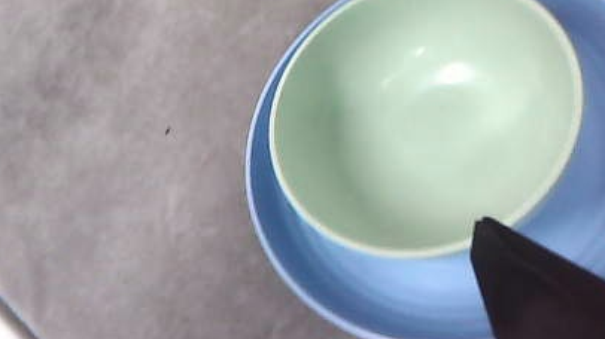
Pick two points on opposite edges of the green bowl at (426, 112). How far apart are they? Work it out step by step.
True size ≈ 13.5 cm
Edge pixels: (281, 187), (569, 43)
Apparent size = √((569 - 281)² + (187 - 43)²) = 322 px
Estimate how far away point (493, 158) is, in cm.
31.9
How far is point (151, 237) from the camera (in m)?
0.41
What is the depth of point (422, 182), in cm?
33.0
